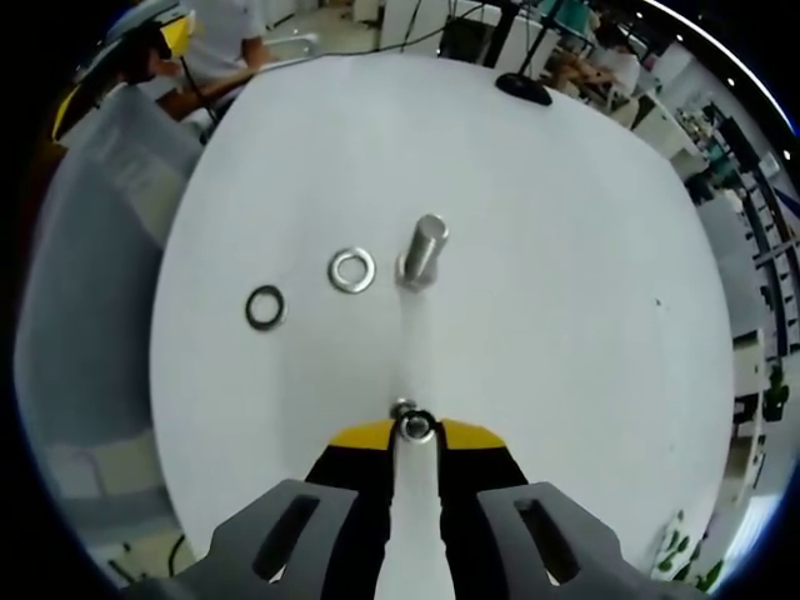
**For my lab report, what is the width of the small washer @ (359,255)?
A: 6.4 cm B: 3.6 cm**
B

